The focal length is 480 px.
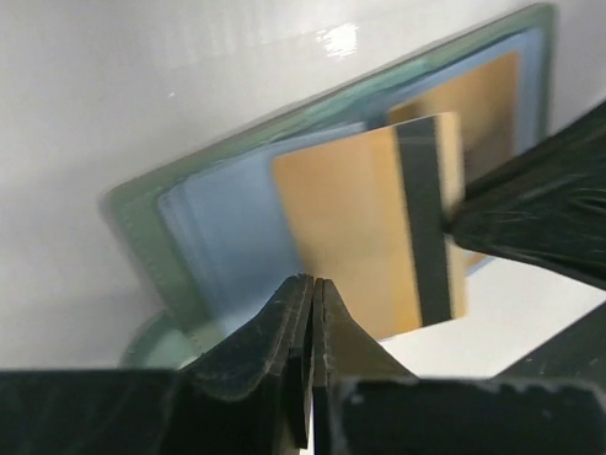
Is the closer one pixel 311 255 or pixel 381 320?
pixel 311 255

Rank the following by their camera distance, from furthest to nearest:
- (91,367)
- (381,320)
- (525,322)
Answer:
(525,322) > (381,320) > (91,367)

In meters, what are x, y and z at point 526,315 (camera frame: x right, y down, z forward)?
(0.124, 0.048, 0.266)

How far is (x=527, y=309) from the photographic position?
0.263 m

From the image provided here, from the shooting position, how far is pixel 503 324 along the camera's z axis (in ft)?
0.842

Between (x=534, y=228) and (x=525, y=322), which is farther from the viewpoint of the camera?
(x=525, y=322)

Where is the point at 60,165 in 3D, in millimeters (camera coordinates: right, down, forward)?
(-57, -15, 116)

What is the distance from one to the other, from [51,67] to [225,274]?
0.238 ft

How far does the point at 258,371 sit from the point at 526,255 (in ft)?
0.346

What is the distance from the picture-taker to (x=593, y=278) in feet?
0.463

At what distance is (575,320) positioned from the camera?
11.89 inches

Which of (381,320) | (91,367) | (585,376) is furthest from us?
(585,376)

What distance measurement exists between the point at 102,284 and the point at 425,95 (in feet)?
0.365

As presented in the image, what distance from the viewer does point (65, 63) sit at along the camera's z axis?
0.107m

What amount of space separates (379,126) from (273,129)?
0.113 feet

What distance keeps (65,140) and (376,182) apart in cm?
8.7

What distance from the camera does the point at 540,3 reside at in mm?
162

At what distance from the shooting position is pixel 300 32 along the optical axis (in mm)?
128

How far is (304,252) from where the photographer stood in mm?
162

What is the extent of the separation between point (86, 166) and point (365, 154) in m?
0.076

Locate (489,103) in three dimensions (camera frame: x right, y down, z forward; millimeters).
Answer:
(65, -44, 167)

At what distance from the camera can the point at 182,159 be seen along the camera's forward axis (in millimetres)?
130

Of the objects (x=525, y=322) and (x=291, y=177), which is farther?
(x=525, y=322)
